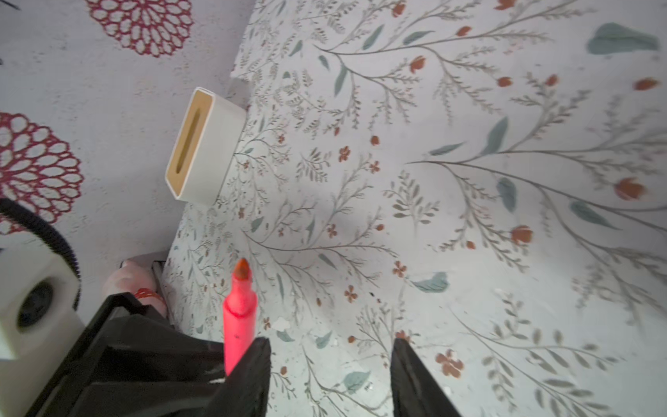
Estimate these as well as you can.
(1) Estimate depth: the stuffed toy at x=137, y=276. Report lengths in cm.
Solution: 55.0 centimeters
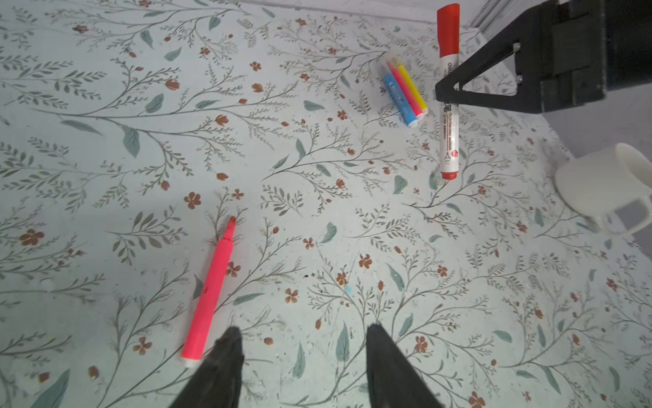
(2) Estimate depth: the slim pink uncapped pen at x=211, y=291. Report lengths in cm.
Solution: 22.6 centimeters
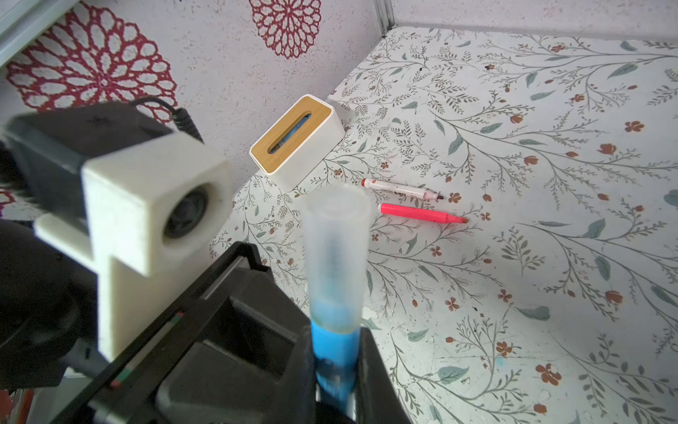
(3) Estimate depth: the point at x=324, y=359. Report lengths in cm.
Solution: 7.2 centimeters
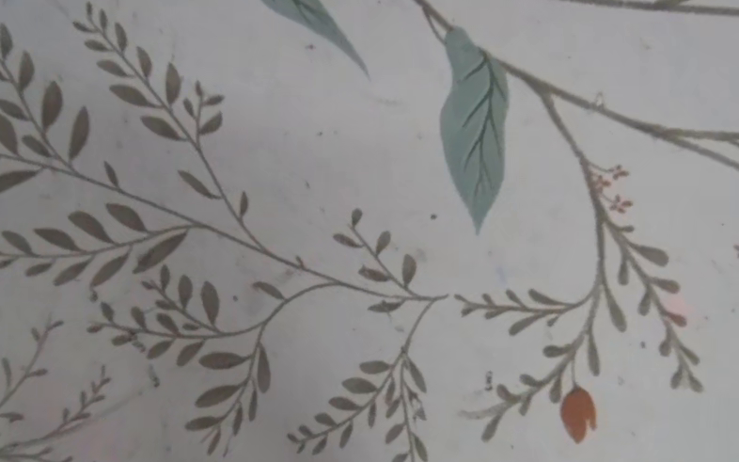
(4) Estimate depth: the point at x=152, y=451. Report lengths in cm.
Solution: 11.7 centimeters
